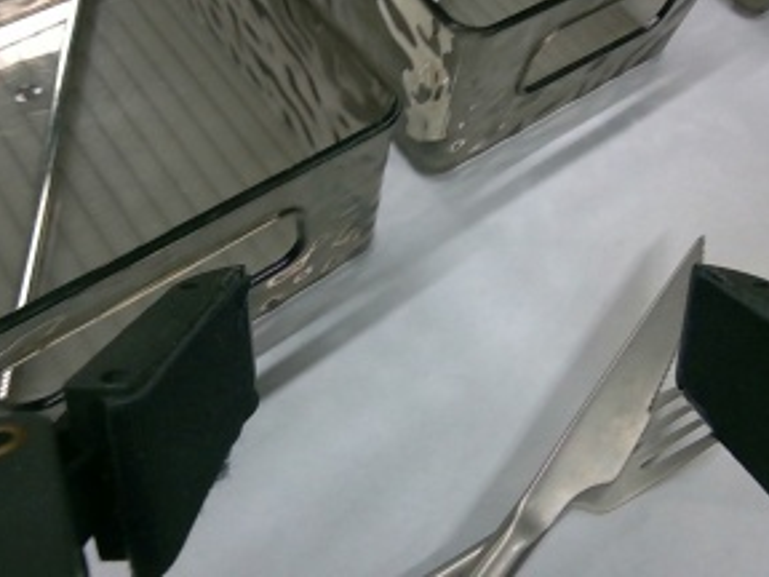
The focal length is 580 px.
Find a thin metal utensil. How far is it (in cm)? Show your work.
Pixel: (586, 463)
Edge pixels: (585, 405), (636, 440)
Size in pixels = √((636 − 585)² + (440 − 405)²) = 62 px
Actual size ≈ 2.1 cm
Depth = focal length × actual size ÷ size in pixels = 580 × 2.1 ÷ 62 = 19.6 cm
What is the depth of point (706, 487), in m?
0.193
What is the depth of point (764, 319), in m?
0.078
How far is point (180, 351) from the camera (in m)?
0.072
